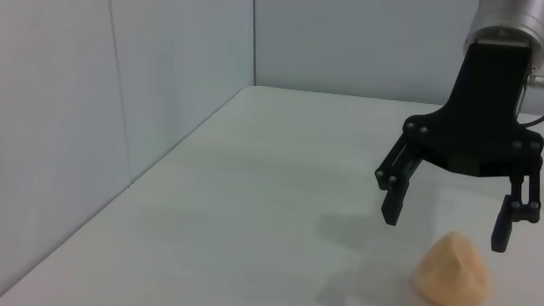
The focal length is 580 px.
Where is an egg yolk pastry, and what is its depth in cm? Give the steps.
Position in the image: (453, 271)
Edge pixels: (432, 303), (478, 251)
Apparent size = √((478 − 432)² + (303 − 251)²) = 69 px
True size ≈ 5.4 cm
Depth = focal length × true size / apparent size = 580 × 5.4 / 69 = 45.4 cm
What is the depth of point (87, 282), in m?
0.49
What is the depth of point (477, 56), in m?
0.44
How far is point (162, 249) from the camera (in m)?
0.53
